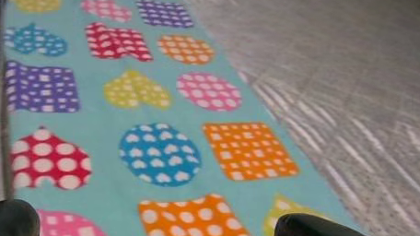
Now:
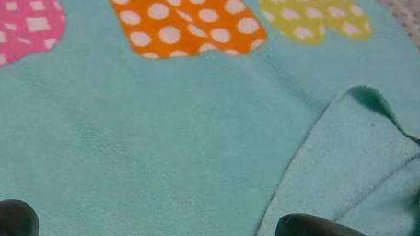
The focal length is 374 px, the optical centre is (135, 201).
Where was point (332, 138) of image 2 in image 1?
out of view
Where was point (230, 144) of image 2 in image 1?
out of view
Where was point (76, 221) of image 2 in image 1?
out of view
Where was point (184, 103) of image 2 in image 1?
out of view
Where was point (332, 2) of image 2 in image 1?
hidden
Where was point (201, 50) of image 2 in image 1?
out of view
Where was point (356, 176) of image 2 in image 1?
out of view
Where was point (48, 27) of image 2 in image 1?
out of view
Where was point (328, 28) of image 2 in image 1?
out of view
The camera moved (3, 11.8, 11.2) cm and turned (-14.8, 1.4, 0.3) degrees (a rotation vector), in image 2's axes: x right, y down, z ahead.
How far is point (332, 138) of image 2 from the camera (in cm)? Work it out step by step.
Same point in image 1: out of view, so can't triangulate
Estimated depth ~ 30.1 cm
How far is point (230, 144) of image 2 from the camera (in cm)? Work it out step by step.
Same point in image 1: out of view, so can't triangulate
Estimated depth ~ 28.8 cm
